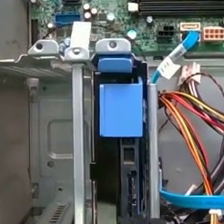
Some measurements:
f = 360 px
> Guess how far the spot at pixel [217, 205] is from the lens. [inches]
~8.4 inches
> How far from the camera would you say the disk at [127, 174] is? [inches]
~7.2 inches
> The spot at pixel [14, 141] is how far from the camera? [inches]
~11.0 inches
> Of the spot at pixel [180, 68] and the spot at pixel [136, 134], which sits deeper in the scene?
The spot at pixel [180, 68]
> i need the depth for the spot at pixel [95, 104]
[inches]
~7.1 inches
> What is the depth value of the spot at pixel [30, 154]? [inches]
~13.0 inches
